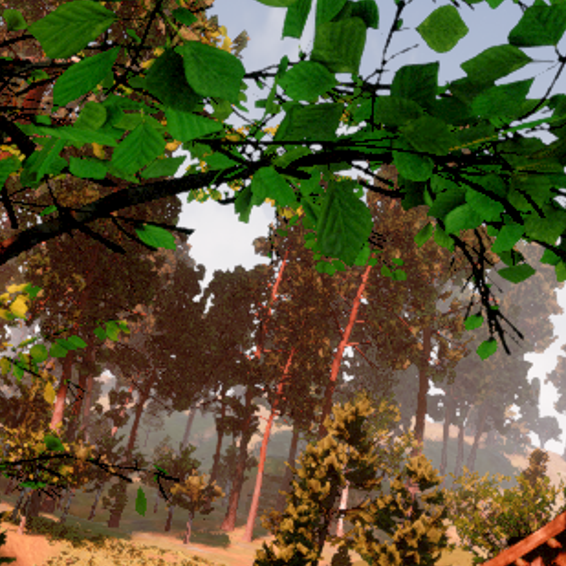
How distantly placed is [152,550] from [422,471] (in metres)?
16.9

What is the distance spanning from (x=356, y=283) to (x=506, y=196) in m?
62.3

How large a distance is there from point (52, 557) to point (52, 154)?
1152 inches

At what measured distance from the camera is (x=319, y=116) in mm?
3889

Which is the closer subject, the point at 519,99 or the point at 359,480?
the point at 519,99

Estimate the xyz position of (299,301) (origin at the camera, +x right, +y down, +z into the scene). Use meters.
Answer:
(1.46, 2.06, 56.47)

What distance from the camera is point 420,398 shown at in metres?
66.5

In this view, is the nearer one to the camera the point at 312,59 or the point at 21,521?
the point at 312,59

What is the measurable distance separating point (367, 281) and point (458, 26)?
5843 centimetres

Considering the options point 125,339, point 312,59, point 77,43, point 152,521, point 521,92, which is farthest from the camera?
point 125,339

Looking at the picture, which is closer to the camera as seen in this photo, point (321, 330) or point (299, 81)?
point (299, 81)

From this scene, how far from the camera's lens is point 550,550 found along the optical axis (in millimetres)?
15259

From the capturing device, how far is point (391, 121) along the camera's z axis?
3803 mm

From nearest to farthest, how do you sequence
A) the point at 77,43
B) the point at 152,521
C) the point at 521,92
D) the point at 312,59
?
the point at 77,43 → the point at 521,92 → the point at 312,59 → the point at 152,521

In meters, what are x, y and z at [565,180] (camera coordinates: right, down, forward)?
(1.25, -0.43, 2.79)

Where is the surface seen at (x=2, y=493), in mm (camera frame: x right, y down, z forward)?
(-23406, 17552, 45462)

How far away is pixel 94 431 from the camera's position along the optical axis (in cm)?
6948

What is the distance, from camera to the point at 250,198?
4.58m

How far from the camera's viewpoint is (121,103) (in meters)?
2.36

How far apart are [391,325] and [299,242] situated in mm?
11843

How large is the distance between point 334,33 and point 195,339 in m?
49.6

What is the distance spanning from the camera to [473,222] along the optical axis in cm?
324

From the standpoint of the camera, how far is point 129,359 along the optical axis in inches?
1979
